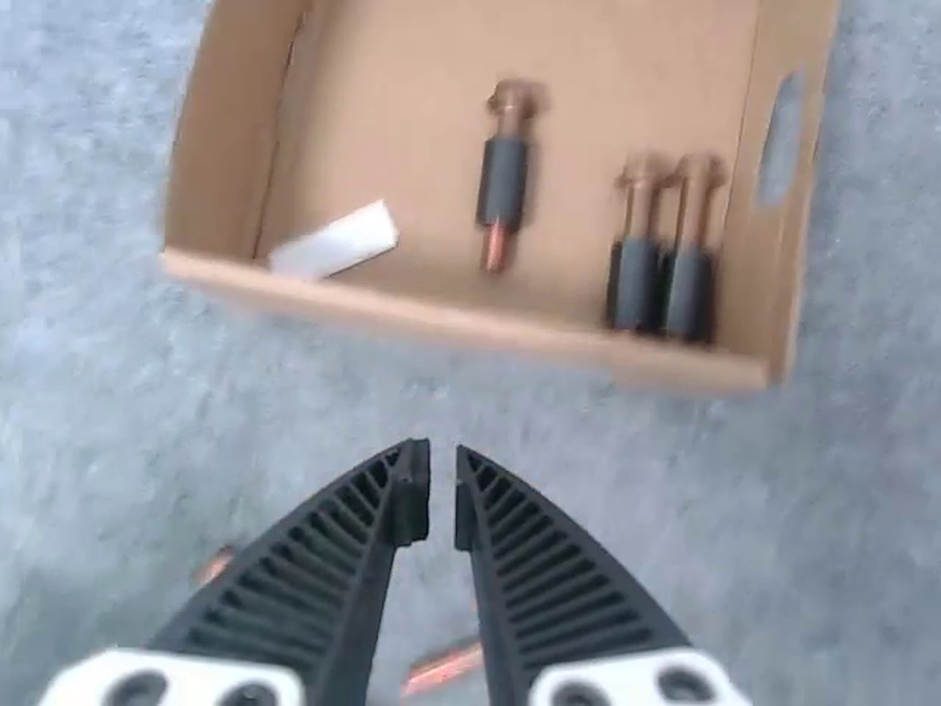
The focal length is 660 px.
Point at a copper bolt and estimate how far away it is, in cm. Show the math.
Pixel: (700, 172)
Endpoints: (700, 153), (700, 246)
Span in pixels = 246 − 153 = 93 px
Real span ≈ 3.5 cm
Distance = focal length × real span / span in pixels = 660 × 3.5 / 93 = 24.8 cm
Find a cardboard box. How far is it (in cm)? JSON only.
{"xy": [328, 106], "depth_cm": 27.0}
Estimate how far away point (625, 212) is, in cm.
26.1
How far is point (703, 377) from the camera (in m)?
0.190
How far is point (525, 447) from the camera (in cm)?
25.6
